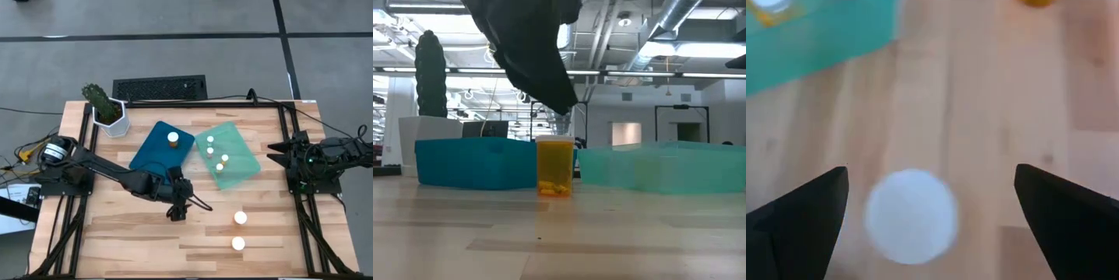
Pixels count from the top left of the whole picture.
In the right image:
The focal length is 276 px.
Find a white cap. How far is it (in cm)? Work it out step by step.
Location: (910, 216)
Endpoints: (910, 169), (910, 264)
Apparent size = 264 - 169 = 95 px
Real size: about 4.5 cm
Distance = focal length * real size / apparent size = 276 * 4.5 / 95 = 13.1 cm
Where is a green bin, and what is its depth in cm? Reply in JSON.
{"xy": [758, 59], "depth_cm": 19.8}
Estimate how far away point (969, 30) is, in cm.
24.2
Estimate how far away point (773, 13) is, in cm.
19.0
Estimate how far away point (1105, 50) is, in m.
0.22
